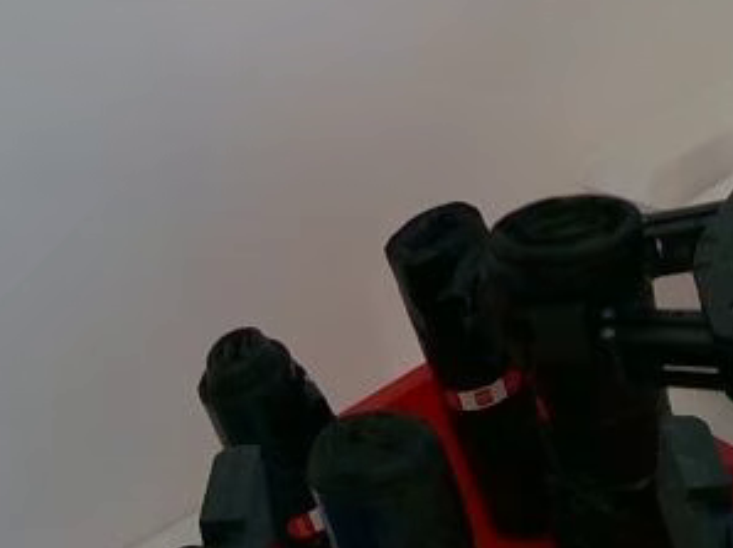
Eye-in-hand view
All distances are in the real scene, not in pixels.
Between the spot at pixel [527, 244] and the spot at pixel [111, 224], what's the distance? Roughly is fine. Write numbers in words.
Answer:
Two hundred fifty-nine millimetres
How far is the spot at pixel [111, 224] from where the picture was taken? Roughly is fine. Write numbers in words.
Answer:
Four hundred ninety-nine millimetres
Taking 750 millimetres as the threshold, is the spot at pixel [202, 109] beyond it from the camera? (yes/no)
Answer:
No
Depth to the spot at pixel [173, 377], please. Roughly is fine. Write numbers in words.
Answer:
Five hundred thirty-eight millimetres
